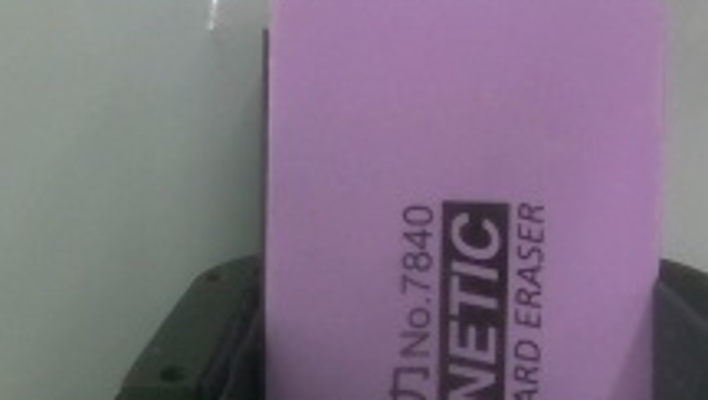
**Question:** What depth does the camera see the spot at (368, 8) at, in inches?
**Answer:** The spot at (368, 8) sits about 3.2 in away.

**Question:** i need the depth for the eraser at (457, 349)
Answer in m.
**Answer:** Maybe 0.078 m.

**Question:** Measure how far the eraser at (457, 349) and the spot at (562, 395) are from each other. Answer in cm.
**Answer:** Roughly 1.3 cm in a straight line.

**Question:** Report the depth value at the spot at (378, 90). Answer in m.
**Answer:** Its depth is about 0.082 m.

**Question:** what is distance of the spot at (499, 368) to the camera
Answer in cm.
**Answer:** Estimated at 7.7 cm.

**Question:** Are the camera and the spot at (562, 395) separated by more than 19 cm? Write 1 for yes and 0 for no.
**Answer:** 0

